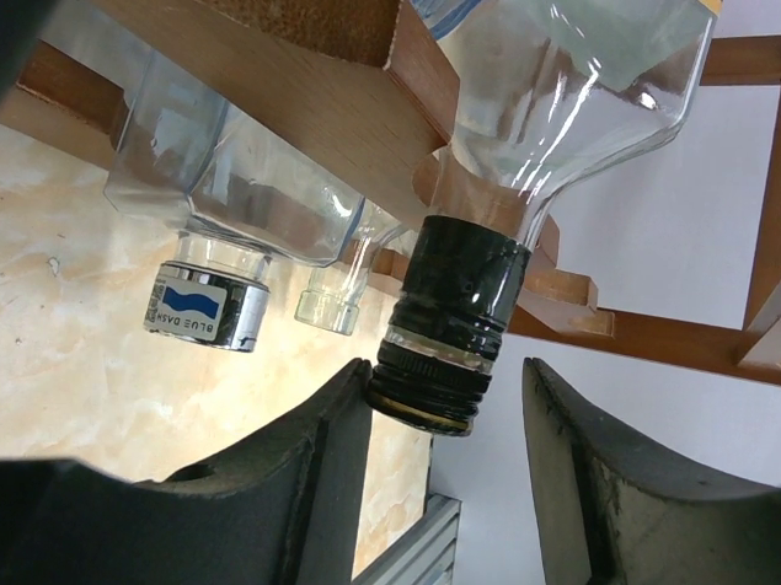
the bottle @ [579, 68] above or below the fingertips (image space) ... above
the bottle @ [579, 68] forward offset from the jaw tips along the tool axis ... 3 cm
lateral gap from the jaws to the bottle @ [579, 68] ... 3 cm to the right
